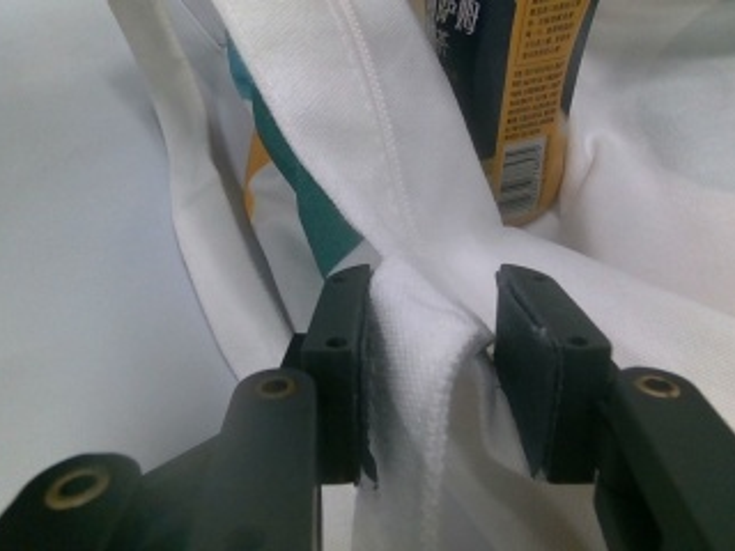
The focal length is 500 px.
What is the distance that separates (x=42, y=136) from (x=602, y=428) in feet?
0.927

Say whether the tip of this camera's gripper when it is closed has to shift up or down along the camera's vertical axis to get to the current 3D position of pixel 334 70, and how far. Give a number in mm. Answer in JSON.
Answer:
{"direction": "up", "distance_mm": 51}

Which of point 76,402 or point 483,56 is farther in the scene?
point 76,402

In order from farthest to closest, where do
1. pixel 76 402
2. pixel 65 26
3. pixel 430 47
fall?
pixel 65 26, pixel 76 402, pixel 430 47

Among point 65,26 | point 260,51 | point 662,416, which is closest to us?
point 662,416

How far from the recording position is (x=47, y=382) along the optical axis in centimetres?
17.1

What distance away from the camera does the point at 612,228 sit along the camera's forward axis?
0.169 m

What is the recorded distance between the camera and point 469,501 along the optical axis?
10.8 cm

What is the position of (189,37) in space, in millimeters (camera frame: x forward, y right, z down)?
(268, -94, -126)

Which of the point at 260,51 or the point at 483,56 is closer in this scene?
the point at 260,51

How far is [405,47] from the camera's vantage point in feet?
0.399

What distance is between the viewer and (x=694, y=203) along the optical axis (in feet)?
0.522

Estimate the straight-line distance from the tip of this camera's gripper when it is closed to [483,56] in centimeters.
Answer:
7.9

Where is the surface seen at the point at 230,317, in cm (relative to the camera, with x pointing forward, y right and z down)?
(17.6, -4.7, 1.5)

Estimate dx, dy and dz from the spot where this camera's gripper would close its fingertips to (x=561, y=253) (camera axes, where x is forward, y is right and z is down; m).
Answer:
(0.049, 0.049, -0.016)

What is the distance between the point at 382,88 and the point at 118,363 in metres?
0.128

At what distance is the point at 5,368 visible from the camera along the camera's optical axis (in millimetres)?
175

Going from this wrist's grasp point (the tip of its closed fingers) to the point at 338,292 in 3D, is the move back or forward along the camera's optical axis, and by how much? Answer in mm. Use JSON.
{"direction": "back", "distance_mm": 20}

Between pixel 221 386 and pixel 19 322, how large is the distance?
85 mm

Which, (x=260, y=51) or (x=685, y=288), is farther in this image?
(x=685, y=288)

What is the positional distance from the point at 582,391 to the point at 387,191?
0.059 m

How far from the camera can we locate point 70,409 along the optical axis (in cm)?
16.4

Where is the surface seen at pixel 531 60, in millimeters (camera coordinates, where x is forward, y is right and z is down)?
(140, 47, -61)

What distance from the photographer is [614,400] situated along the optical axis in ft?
0.220

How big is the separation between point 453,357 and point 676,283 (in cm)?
10.4

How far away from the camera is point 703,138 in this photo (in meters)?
0.169

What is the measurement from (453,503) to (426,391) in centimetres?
4.3
